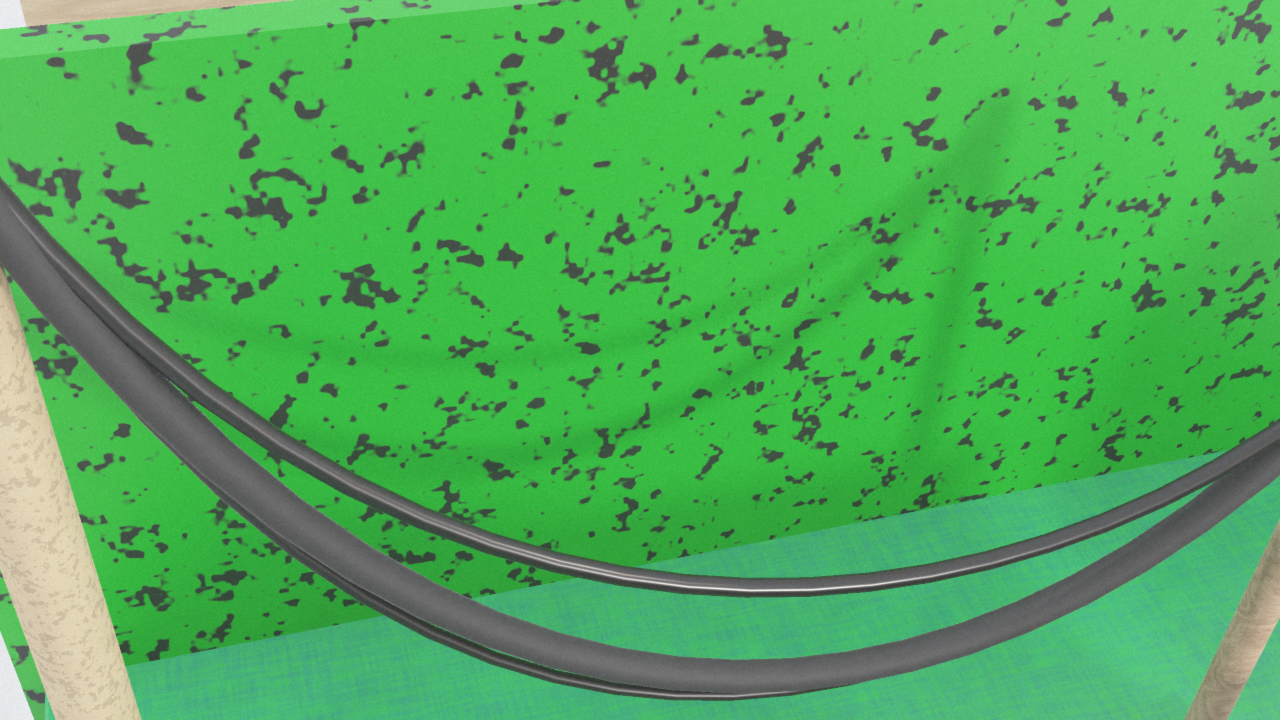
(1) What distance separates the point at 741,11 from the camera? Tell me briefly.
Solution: It's about 56.7 centimeters away.
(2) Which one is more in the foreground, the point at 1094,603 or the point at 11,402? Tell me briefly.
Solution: Going with the point at 11,402.
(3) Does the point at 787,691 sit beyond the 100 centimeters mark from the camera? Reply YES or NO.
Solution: NO.
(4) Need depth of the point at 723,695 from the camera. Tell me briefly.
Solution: Approximately 53.3 centimeters.
